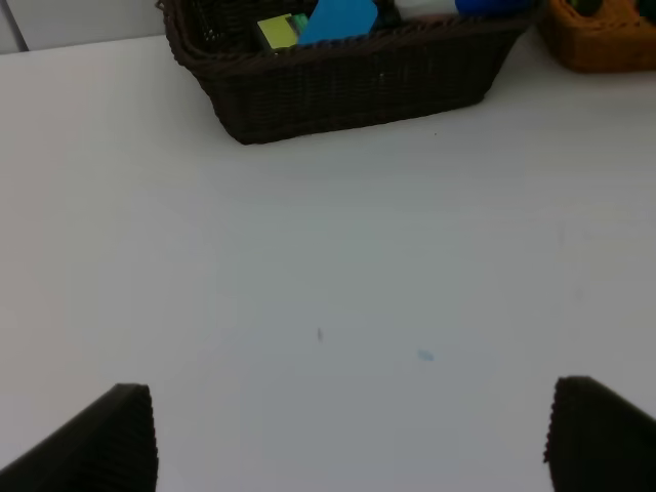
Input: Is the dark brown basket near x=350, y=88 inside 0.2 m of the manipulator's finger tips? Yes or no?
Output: no
